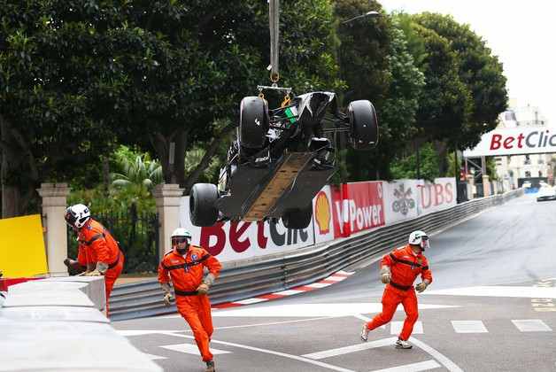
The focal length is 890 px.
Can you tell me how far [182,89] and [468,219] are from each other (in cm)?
3247

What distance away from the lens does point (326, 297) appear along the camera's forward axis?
20.1m

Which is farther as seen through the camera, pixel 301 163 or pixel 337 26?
pixel 337 26

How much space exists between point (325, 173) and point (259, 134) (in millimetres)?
1840

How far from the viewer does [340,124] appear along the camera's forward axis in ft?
39.9

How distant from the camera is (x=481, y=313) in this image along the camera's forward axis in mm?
16016

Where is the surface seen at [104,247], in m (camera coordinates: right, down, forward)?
(-2.36, 0.83, 11.99)

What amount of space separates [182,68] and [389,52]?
1788 centimetres

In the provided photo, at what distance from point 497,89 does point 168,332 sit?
44.9 metres

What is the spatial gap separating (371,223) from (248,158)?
75.5ft

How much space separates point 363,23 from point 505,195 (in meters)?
47.1

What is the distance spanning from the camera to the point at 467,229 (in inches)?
1639

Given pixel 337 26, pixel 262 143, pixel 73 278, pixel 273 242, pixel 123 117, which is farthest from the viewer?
pixel 337 26

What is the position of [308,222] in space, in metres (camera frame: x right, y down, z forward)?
(0.51, 0.62, 14.86)

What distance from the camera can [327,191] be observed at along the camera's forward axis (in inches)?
1161

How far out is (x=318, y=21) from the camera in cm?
2422

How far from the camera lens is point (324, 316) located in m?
16.0

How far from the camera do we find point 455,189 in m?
56.1

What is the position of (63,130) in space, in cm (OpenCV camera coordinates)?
(-473, -122, 1950)

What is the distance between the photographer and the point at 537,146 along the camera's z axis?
75.4 meters

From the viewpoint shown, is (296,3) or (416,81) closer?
(296,3)

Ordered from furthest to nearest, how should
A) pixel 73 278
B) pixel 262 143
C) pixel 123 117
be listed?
pixel 123 117
pixel 262 143
pixel 73 278

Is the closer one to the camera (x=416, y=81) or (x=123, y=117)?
(x=123, y=117)
